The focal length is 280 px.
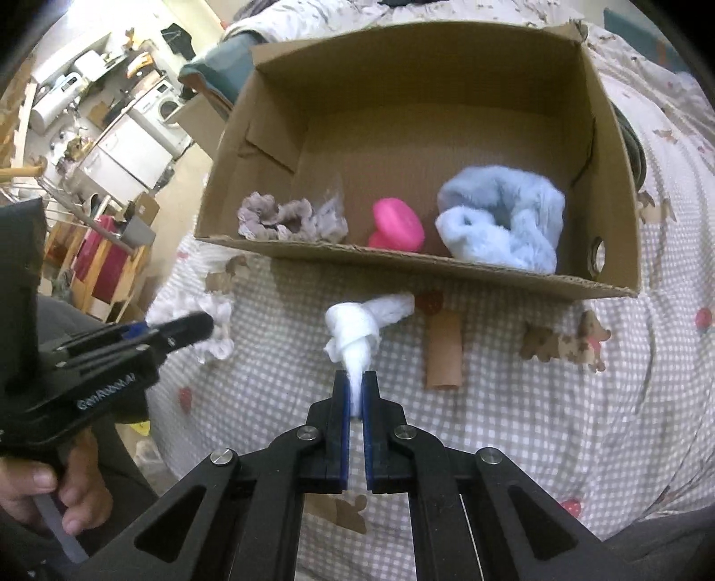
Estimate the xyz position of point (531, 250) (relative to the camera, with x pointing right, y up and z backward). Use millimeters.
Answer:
(95, 32, -125)

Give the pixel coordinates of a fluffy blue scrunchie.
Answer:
(505, 224)

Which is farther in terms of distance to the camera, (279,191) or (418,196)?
(279,191)

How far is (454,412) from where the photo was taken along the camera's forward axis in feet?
0.47

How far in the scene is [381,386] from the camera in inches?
6.66

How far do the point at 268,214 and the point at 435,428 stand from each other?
210mm

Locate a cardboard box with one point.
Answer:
(447, 268)

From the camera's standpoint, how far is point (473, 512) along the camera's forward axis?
0.05 m

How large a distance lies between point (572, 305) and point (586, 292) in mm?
59

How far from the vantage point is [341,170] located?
0.24 metres

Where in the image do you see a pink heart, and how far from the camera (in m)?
(398, 224), 0.178 m

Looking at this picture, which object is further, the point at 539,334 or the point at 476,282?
the point at 476,282

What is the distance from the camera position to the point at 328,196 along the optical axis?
239 millimetres

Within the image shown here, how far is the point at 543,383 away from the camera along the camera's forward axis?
0.13 meters

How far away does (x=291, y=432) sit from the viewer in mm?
78

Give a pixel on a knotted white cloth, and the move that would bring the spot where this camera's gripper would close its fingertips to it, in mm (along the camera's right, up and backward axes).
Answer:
(358, 331), offset (0, 27, 5)

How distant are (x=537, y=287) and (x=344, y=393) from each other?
11.9 cm

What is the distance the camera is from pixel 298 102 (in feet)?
0.74

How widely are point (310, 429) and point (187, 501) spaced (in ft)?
0.15

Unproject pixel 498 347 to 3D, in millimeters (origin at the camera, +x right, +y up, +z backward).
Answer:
(90, -24, -156)

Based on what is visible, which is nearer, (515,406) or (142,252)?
(515,406)

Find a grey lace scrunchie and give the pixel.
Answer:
[286,219]
